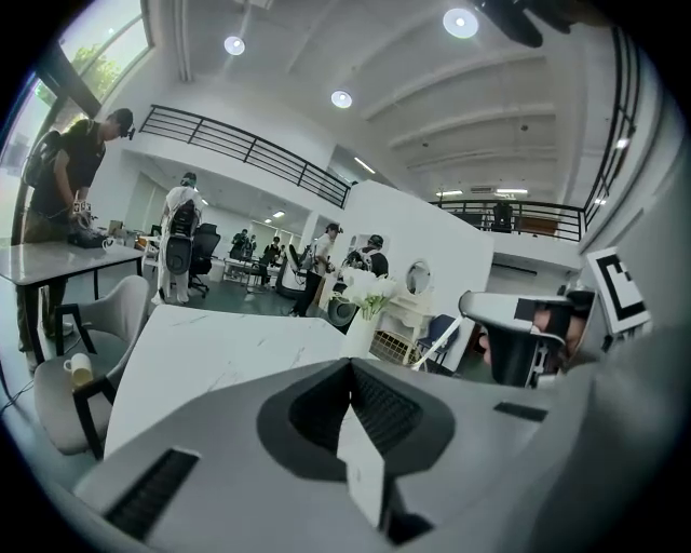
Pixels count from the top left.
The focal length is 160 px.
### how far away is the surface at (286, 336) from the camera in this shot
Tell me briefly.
Approximately 0.55 meters.

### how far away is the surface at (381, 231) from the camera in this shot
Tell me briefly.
Approximately 3.28 meters.

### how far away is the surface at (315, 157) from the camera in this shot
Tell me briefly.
Approximately 3.95 meters.

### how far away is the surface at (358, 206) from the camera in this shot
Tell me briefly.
Approximately 3.96 meters.

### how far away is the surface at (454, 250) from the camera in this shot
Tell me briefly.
Approximately 2.16 meters.

